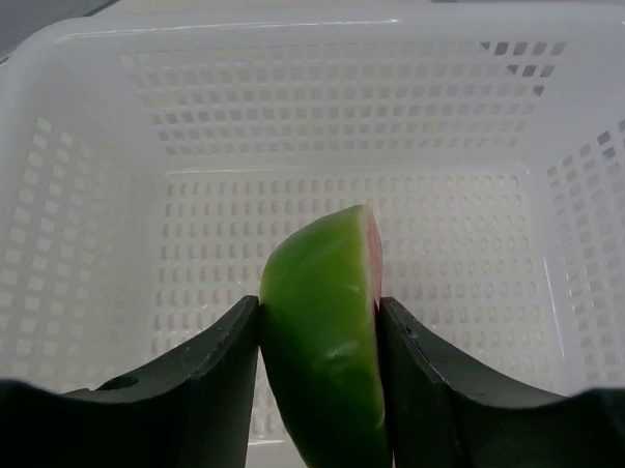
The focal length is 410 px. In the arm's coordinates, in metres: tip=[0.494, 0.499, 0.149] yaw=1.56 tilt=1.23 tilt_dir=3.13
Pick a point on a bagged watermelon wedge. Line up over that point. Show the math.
Bagged watermelon wedge: pixel (323, 274)
Where the gripper would land: (321, 307)
Gap right in the image ≈ 0.001 m
Gap up in the image ≈ 0.005 m
Image right, in the arm's axes = (cos(yaw), sin(yaw)) = (cos(1.56), sin(1.56)) = (0.011, 1.000)
Image up, in the arm's axes = (-sin(yaw), cos(yaw)) = (-1.000, 0.011)
Move = gap right × image right + gap up × image up = 0.001 × (0.011, 1.000) + 0.005 × (-1.000, 0.011) = (-0.005, 0.001) m
New position = tip + move = (0.494, 0.499) + (-0.005, 0.001) = (0.489, 0.500) m
Distance to move = √((-0.005)² + 0.001²) = 0.005 m
Lined up already (within 0.02 m)? 0.005 < 0.02, so yes
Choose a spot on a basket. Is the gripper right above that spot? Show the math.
Basket: pixel (171, 144)
Where the gripper would land: (321, 307)
Gap right in the image ≈ -0.102 m
Gap up in the image ≈ 0.129 m
Image right, in the arm's axes = (cos(yaw), sin(yaw)) = (cos(1.56), sin(1.56)) = (0.011, 1.000)
Image up, in the arm's axes = (-sin(yaw), cos(yaw)) = (-1.000, 0.011)
Move = gap right × image right + gap up × image up = -0.102 × (0.011, 1.000) + 0.129 × (-1.000, 0.011) = (-0.130, -0.101) m
New position = tip + move = (0.494, 0.499) + (-0.130, -0.101) = (0.364, 0.398) m
Distance to move = √((-0.130)² + (-0.101)²) = 0.165 m
Lined up (within 0.02 m)? 0.165 ≥ 0.02, so no
